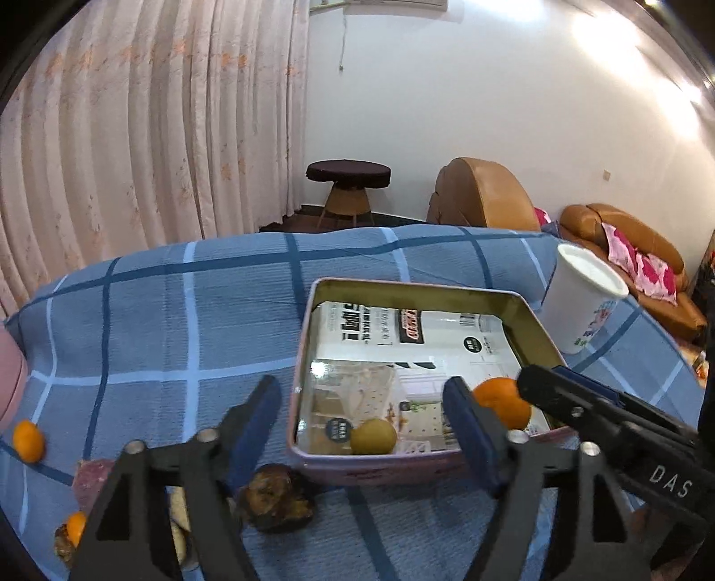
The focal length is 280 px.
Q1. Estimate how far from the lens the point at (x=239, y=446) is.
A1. 0.2 feet

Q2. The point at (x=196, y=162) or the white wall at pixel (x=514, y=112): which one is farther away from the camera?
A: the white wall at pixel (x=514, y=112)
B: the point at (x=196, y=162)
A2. A

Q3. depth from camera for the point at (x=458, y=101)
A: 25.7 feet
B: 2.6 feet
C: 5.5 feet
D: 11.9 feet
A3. C

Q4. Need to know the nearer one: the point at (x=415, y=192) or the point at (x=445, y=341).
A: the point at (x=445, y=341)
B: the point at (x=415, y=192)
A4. A

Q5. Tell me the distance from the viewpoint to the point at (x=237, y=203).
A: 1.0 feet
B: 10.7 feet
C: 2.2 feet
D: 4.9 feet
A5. D

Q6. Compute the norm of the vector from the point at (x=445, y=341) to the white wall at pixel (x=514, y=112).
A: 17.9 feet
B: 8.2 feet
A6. B

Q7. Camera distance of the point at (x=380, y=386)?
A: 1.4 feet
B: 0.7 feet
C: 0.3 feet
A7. B

